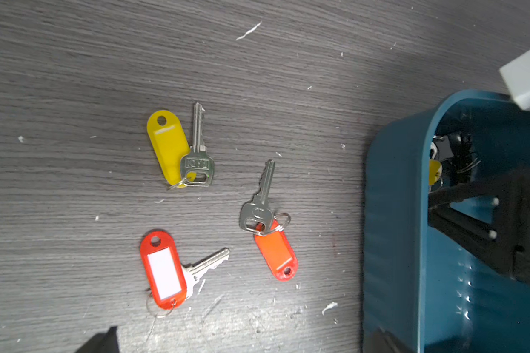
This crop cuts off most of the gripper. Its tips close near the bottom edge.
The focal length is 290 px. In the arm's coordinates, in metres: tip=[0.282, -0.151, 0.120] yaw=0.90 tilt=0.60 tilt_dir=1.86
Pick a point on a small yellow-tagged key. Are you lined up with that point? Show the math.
Small yellow-tagged key: pixel (166, 133)
Where the gripper would land if lowered straight down: (180, 273)
Gap right in the picture ≈ -0.009 m
Gap up in the picture ≈ 0.086 m
Picture right, in the arm's axes = (cos(yaw), sin(yaw)) = (cos(0.90), sin(0.90)) = (0.622, 0.783)
Picture up, in the arm's axes = (-sin(yaw), cos(yaw)) = (-0.783, 0.622)
Move = gap right × picture right + gap up × picture up = -0.009 × (0.622, 0.783) + 0.086 × (-0.783, 0.622) = (-0.073, 0.046) m
New position = tip + move = (0.282, -0.151) + (-0.073, 0.046) = (0.209, -0.105) m
Length of the move = √((-0.073)² + 0.046²) = 0.086 m
Lined up (within 0.02 m)? 0.086 ≥ 0.02, so no
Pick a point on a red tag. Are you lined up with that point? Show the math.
Red tag: pixel (157, 248)
Where the gripper would land if lowered straight down: (180, 273)
Gap right in the picture ≈ -0.014 m
Gap up in the picture ≈ 0.017 m
Picture right, in the arm's axes = (cos(yaw), sin(yaw)) = (cos(0.90), sin(0.90)) = (0.622, 0.783)
Picture up, in the arm's axes = (-sin(yaw), cos(yaw)) = (-0.783, 0.622)
Move = gap right × picture right + gap up × picture up = -0.014 × (0.622, 0.783) + 0.017 × (-0.783, 0.622) = (-0.022, 0.000) m
New position = tip + move = (0.282, -0.151) + (-0.022, 0.000) = (0.260, -0.151) m
Length of the move = √((-0.022)² + 0.000²) = 0.022 m
Lined up (within 0.02 m)? 0.022 ≥ 0.02, so no
